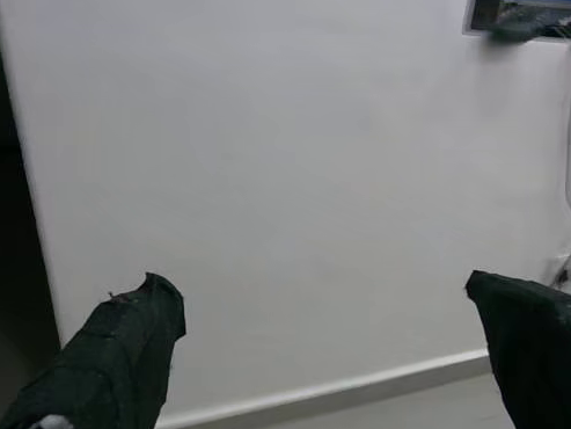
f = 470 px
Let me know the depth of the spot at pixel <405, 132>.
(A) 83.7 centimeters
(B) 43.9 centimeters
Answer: A
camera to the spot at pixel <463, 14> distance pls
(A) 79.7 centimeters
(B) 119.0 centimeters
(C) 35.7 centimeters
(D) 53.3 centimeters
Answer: A
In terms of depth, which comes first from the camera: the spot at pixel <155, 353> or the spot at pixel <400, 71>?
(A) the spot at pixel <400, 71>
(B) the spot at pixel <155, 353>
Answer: B
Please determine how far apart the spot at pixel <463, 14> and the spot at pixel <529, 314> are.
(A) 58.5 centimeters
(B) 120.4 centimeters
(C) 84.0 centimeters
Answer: C
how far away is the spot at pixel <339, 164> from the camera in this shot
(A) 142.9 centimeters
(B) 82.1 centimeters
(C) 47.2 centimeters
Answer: B
